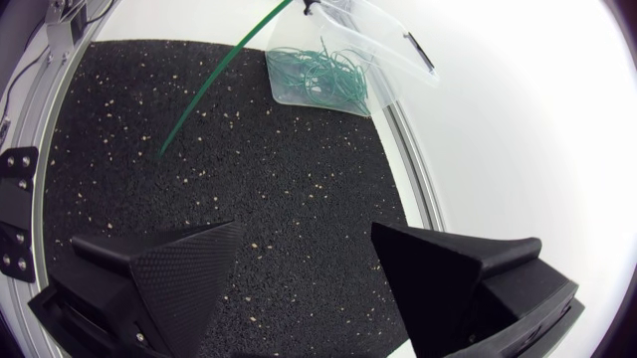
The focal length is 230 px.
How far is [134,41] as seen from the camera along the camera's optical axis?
256mm

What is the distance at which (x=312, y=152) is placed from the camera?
0.356 m

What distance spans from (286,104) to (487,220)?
476mm

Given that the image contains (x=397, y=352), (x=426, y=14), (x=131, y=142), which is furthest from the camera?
(x=426, y=14)

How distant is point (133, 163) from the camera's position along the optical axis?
21.1 centimetres

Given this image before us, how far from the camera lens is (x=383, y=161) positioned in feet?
1.455

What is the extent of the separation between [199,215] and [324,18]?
0.259 metres

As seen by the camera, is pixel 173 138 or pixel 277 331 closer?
pixel 277 331

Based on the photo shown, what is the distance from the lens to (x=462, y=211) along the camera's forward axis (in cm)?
42.2

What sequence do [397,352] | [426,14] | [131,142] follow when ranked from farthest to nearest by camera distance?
[426,14] → [397,352] → [131,142]

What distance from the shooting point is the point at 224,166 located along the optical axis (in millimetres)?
273

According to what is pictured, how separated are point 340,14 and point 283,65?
0.172 m

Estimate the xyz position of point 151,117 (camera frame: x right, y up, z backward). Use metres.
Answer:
(-0.207, 0.066, -0.241)

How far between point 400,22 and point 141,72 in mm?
643

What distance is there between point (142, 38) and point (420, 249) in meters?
0.475

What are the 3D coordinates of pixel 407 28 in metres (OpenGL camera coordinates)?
(0.276, 0.391, -0.503)

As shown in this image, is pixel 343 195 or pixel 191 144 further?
pixel 343 195

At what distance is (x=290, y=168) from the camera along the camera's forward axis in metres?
0.323

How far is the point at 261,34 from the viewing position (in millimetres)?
432

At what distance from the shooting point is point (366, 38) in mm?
231

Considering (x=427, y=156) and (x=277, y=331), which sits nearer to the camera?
(x=277, y=331)

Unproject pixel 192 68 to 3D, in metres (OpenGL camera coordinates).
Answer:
(-0.185, 0.159, -0.301)
